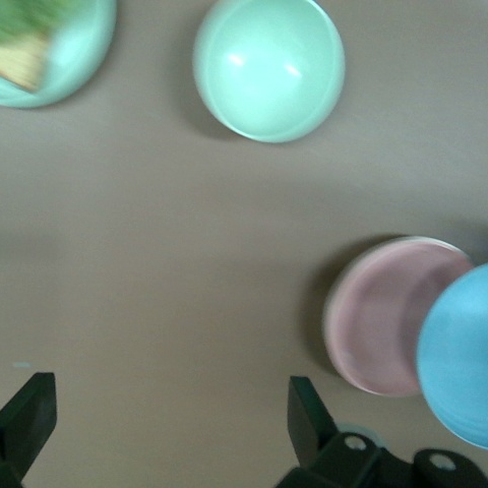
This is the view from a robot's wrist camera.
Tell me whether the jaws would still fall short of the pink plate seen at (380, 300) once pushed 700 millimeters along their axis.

nope

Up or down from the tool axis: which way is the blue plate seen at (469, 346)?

Move down.

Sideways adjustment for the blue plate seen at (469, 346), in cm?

It's 31.2 centimeters to the right.

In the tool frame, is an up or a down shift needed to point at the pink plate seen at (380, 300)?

Go down.

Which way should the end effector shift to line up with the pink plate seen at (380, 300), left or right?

Should be right.

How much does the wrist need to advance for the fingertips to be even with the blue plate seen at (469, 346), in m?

Estimated 0.266 meters.

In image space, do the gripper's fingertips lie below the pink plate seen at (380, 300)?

Yep.

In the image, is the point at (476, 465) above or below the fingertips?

The point at (476, 465) appears below the fingertips in the image.

